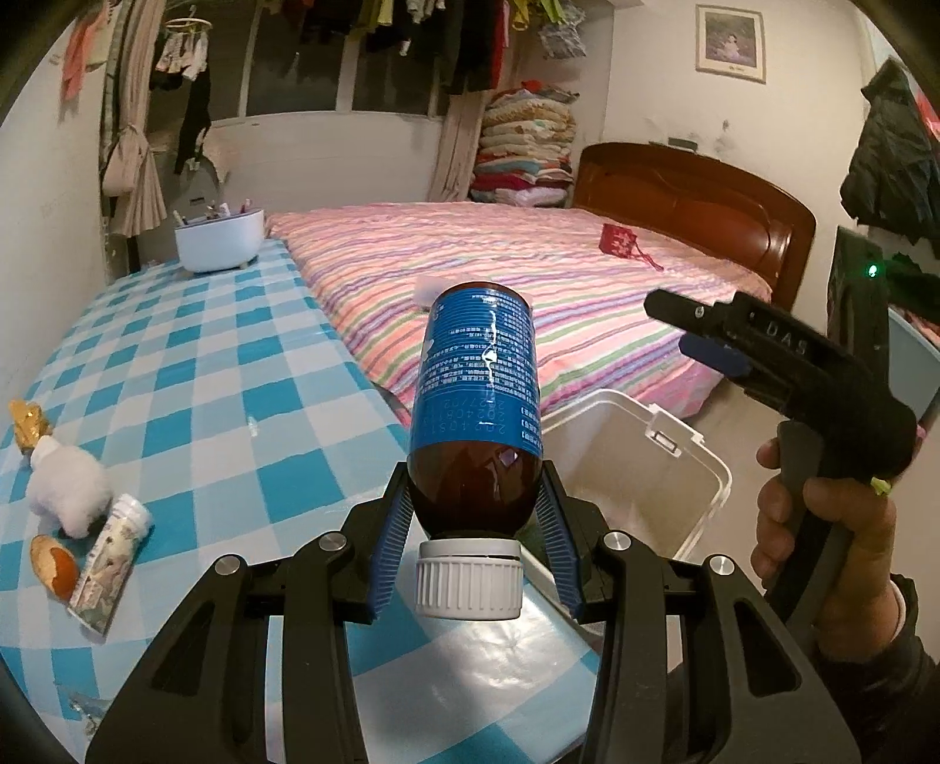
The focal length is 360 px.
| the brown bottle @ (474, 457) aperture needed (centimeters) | 3.6 |
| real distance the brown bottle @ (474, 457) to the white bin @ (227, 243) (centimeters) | 76.0 |
